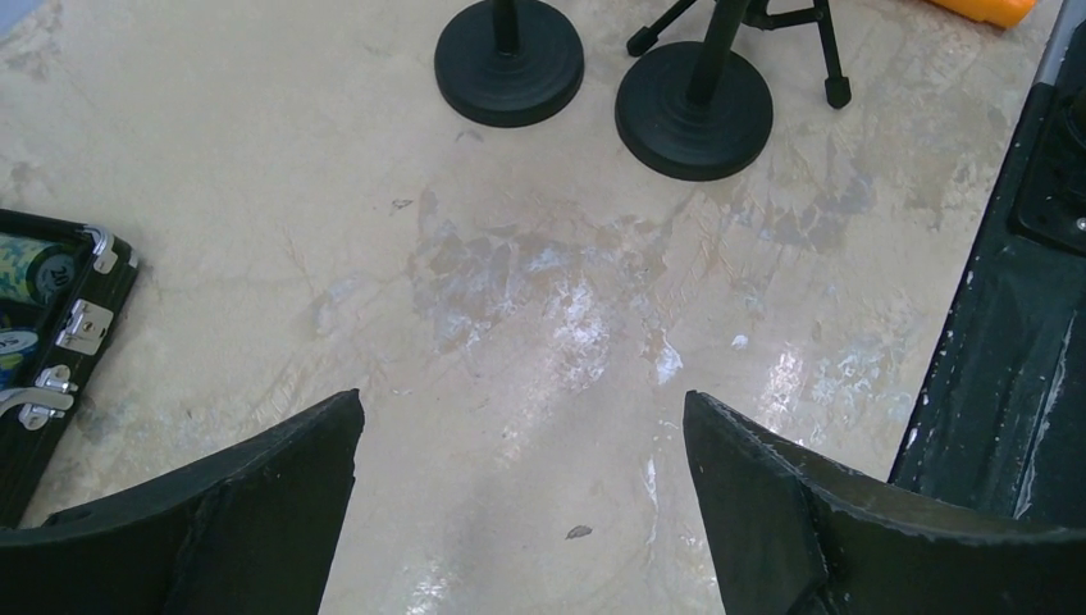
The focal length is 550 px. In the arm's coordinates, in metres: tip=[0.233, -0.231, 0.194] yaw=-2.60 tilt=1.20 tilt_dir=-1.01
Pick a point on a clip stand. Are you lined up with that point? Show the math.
Clip stand: pixel (510, 51)
Spot straight below the gripper: (547, 465)
Offset right in the picture: about -0.028 m
Offset up in the picture: about 0.284 m
Picture right, in the arm's axes = (cos(yaw), sin(yaw)) = (cos(-2.60), sin(-2.60)) = (-0.857, -0.516)
Picture up, in the arm's axes = (-sin(yaw), cos(yaw)) = (0.516, -0.857)
Move = offset right * picture right + offset up * picture up = -0.028 * (-0.857, -0.516) + 0.284 * (0.516, -0.857) = (0.171, -0.229) m
New position = tip + move = (0.233, -0.231) + (0.171, -0.229) = (0.404, -0.460) m
Length of the move = sqrt(0.171^2 + (-0.229)^2) = 0.286 m
Lined up (within 0.02 m)? 0.286 >= 0.02, so no
